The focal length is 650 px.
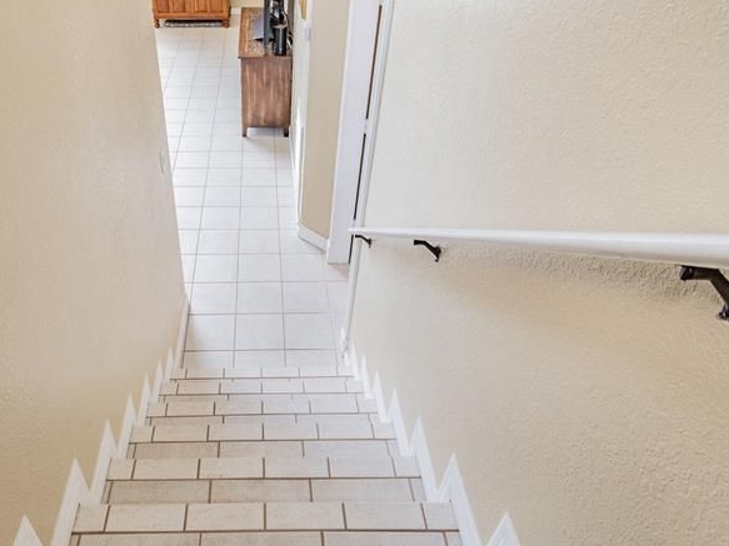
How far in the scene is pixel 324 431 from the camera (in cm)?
289

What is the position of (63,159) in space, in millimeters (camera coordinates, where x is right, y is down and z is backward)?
(-821, -310, -1676)

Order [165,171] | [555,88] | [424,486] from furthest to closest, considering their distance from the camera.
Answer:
[165,171], [424,486], [555,88]

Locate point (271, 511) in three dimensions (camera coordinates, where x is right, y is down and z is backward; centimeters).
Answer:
(-27, 68, -188)

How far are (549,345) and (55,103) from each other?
52.5 inches

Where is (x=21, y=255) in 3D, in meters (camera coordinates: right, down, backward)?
(-0.77, -0.04, -1.37)

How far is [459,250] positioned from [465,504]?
2.28 ft

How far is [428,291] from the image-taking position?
7.44ft

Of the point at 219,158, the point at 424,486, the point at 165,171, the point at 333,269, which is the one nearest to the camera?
the point at 424,486

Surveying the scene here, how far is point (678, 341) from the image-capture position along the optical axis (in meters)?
0.95

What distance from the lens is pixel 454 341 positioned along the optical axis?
196 centimetres

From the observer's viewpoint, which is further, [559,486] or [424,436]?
[424,436]

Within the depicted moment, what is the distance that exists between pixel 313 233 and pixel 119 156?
2.79m

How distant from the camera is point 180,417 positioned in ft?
10.5

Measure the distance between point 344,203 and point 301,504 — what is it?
9.87 ft

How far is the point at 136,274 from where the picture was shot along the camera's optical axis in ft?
8.80

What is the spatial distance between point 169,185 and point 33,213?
2311 millimetres

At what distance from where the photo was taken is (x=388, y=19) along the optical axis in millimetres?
2693

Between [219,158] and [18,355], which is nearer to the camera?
[18,355]

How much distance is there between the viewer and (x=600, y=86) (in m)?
1.12

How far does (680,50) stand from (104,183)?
1.77 metres

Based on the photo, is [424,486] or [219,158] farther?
[219,158]

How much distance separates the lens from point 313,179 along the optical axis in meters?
4.76
